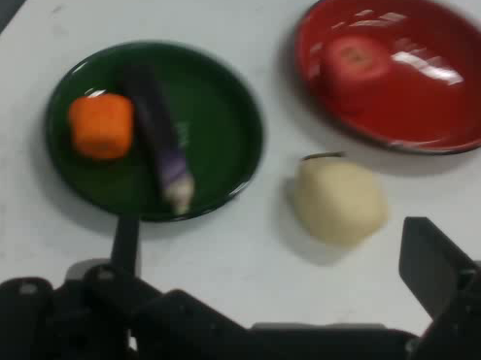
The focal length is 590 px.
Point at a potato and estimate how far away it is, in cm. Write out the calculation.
Location: (340, 201)
Edges: (307, 156), (365, 239)
Apparent size = sqrt((365 - 307)**2 + (239 - 156)**2) = 101 px
Physical size ~ 8.9 cm
Depth = focal length * physical size / apparent size = 590 * 8.9 / 101 = 52.0 cm
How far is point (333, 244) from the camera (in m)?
0.55
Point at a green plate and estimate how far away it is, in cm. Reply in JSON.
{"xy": [223, 127], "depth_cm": 60.9}
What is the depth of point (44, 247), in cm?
53.7
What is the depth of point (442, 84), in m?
0.67
